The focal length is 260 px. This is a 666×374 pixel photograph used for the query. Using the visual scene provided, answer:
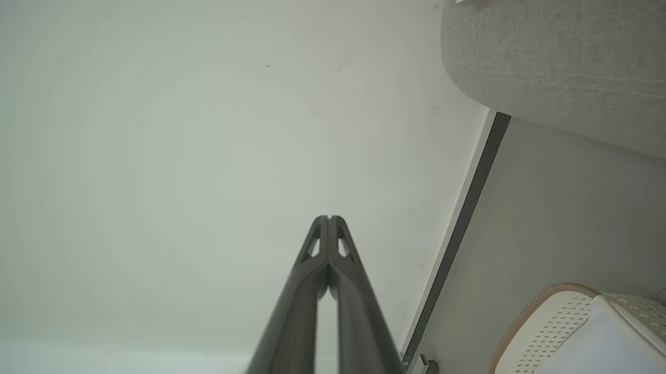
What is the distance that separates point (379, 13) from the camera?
1.632ft

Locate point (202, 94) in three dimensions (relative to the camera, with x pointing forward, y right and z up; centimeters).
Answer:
(54.8, -28.3, 24.6)

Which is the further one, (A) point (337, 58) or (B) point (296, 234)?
(B) point (296, 234)

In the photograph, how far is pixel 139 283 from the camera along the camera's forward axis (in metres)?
0.79

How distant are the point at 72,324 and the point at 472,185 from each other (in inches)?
56.19

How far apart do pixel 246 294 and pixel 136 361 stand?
2.033ft

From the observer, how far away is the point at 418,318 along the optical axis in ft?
3.07

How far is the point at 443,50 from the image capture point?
0.34 m

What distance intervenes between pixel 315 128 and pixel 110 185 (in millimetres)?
546

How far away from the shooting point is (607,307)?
0.27 metres

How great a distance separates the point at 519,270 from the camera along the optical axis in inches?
22.56

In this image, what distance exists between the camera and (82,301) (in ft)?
2.66

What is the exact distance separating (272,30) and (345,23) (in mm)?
147

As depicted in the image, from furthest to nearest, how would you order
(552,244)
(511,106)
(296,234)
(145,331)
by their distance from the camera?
(145,331)
(296,234)
(552,244)
(511,106)

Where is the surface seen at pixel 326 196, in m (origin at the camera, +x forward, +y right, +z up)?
(0.687, -0.015, 0.028)

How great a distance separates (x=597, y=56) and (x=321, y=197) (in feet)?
1.91

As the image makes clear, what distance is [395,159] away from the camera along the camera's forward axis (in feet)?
2.13

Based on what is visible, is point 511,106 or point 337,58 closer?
point 511,106

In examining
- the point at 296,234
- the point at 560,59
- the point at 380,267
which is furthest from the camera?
the point at 380,267

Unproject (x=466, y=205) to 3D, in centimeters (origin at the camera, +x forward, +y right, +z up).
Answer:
(72.4, 39.0, 0.2)

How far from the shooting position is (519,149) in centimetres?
58.7

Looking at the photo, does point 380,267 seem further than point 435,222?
Yes

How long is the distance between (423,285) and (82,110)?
1061 mm
